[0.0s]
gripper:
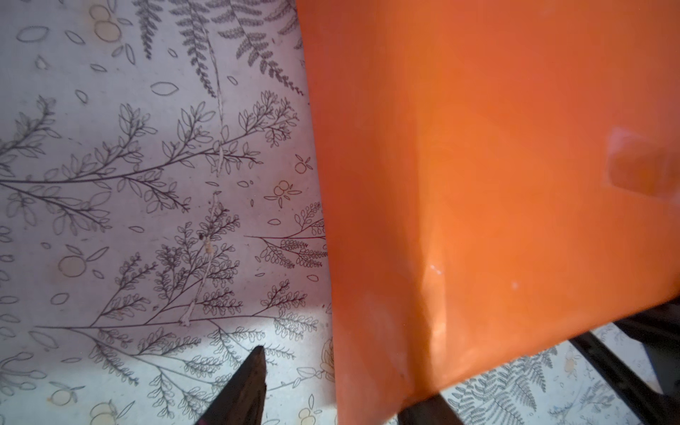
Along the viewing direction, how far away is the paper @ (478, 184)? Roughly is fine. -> Around 6 centimetres
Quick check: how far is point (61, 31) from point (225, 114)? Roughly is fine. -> Around 6 centimetres
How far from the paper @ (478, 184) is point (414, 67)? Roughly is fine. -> Around 3 centimetres
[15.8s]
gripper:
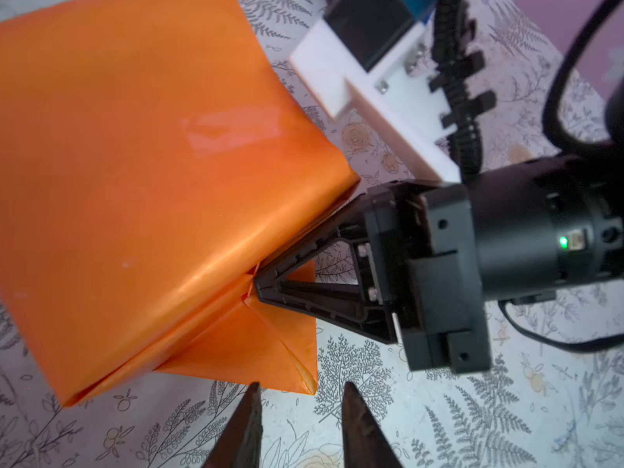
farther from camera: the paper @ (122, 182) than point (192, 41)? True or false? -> False
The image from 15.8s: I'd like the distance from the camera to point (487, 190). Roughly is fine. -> Around 11 centimetres
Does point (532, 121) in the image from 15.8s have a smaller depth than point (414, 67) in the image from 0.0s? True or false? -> False
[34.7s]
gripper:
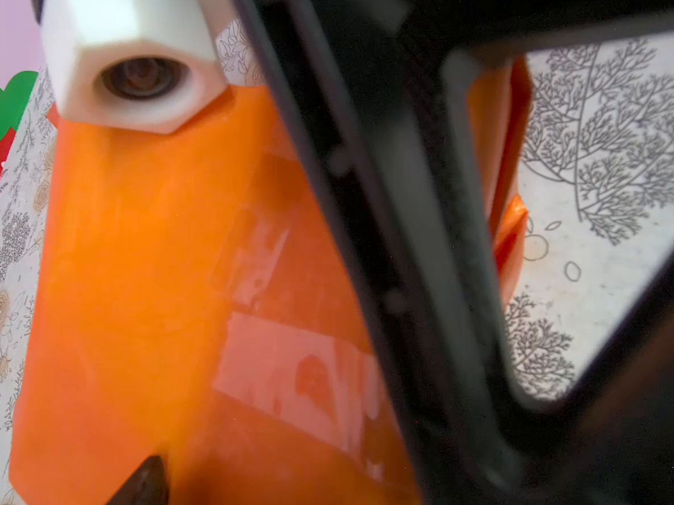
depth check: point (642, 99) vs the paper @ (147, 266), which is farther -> Point (642, 99)
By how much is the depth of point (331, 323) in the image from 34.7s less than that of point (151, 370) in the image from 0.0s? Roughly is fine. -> 3 centimetres
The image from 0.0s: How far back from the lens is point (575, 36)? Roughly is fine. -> Around 6 centimetres
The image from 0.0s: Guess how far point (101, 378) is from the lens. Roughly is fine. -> Around 11 centimetres
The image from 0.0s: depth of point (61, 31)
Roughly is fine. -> Around 10 centimetres
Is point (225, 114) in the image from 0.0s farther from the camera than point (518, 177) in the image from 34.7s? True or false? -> False
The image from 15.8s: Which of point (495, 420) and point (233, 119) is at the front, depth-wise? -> Point (233, 119)
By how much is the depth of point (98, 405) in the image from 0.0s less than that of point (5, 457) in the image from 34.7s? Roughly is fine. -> 14 centimetres
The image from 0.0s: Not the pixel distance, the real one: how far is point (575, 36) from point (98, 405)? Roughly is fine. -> Around 22 centimetres
